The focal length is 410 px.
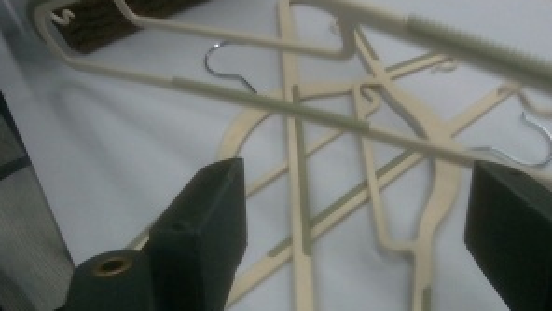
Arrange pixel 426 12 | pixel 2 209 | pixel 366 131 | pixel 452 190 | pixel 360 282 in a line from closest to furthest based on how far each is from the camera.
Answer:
pixel 360 282 < pixel 452 190 < pixel 366 131 < pixel 2 209 < pixel 426 12

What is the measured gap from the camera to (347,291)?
10.05 inches

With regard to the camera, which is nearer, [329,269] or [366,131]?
[329,269]

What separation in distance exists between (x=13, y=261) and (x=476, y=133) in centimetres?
37.2

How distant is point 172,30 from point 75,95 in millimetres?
107

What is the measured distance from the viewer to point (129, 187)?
1.031ft

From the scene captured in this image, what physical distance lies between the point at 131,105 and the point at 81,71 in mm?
68

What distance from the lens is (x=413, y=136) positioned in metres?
0.314

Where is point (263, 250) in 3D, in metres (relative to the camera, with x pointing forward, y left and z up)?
(0.276, 0.007, -0.064)

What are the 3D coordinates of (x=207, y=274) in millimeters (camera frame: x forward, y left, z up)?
(73, 12, -21)

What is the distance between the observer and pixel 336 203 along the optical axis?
0.287 m

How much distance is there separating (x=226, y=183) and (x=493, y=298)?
23.1cm

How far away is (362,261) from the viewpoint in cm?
26.5

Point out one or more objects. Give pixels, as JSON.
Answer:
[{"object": "lifted hanger", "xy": [485, 54]}]

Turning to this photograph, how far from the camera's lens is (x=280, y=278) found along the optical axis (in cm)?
26.4

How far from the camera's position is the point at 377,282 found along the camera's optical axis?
257mm

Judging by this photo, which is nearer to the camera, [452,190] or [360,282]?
[360,282]

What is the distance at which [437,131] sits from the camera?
31.3 centimetres
